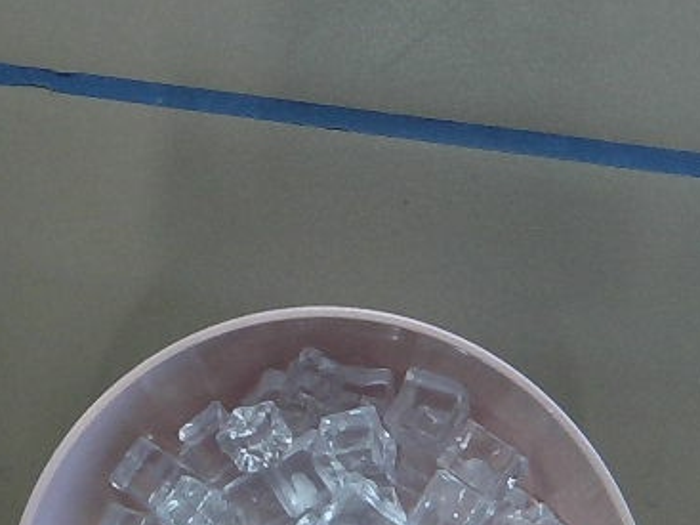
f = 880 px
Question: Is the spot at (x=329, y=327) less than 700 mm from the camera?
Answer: yep

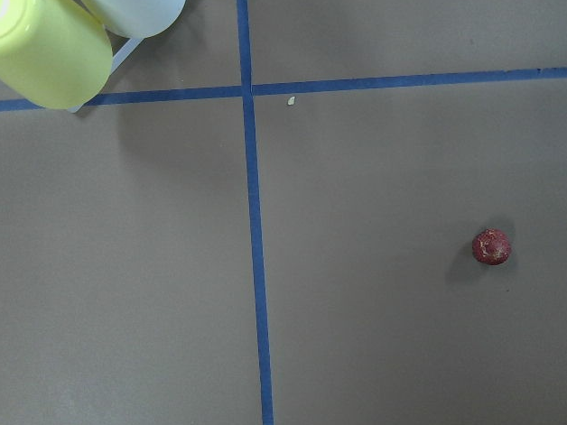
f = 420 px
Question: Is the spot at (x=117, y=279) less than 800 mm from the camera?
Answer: yep

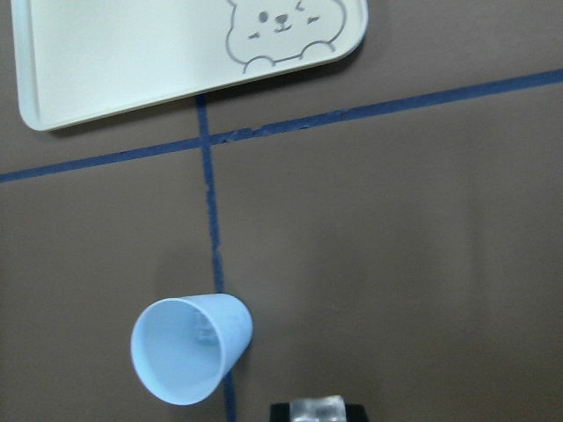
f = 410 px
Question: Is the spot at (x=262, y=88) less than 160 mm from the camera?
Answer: nope

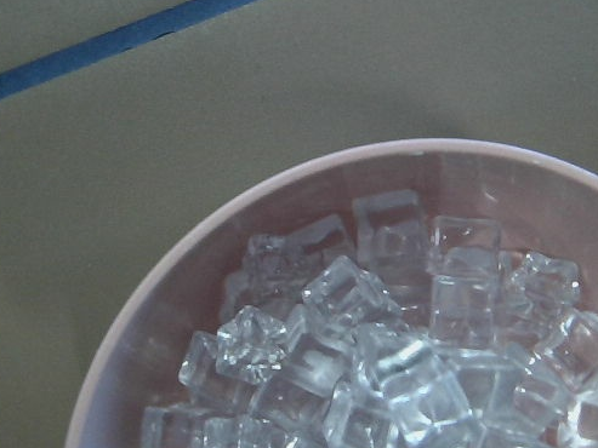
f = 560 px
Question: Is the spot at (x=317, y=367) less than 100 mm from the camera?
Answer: nope

